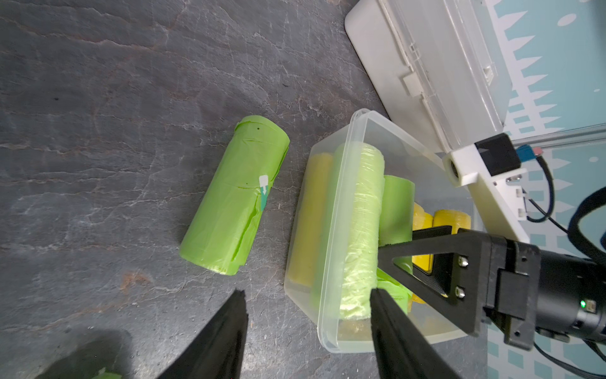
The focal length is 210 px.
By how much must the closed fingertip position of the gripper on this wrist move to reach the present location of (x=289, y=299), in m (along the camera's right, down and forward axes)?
(-0.019, 0.071, 0.143)

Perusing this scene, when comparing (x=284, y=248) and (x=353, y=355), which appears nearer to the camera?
(x=284, y=248)

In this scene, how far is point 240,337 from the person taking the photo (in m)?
0.086

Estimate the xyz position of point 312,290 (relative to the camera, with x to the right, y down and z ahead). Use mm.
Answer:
(6, 83, 176)

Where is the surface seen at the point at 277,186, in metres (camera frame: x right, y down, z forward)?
(-0.032, 0.002, 0.240)

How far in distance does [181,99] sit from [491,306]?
0.291 meters

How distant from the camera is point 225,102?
0.700 feet

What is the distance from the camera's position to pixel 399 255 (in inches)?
7.23

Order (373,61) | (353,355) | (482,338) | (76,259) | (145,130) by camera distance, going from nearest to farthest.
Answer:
(76,259) → (145,130) → (353,355) → (373,61) → (482,338)

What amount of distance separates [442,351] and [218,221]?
0.515 m

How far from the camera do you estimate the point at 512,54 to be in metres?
0.438

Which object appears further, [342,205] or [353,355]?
[353,355]

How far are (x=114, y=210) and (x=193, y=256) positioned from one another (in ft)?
0.235

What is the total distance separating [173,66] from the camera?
0.190 meters

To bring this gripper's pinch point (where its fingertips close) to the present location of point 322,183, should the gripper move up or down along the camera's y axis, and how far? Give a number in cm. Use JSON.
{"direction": "up", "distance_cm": 5.1}

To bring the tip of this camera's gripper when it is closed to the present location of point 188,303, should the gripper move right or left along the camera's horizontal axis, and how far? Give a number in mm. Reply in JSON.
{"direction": "left", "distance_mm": 102}

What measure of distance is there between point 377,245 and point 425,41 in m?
0.251

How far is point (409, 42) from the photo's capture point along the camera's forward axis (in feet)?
0.909

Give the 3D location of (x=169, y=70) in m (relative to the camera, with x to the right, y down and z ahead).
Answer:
(-0.121, -0.094, 0.187)

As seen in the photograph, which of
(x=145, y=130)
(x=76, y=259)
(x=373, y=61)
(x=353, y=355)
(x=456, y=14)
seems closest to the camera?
(x=76, y=259)

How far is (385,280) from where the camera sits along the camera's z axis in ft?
0.645

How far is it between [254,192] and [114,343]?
143 millimetres

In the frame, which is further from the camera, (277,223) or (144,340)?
(277,223)

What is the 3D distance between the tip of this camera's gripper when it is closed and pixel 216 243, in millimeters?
91

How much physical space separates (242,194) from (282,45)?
18.9cm

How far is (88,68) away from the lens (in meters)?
0.158

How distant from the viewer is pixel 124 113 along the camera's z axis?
168 mm
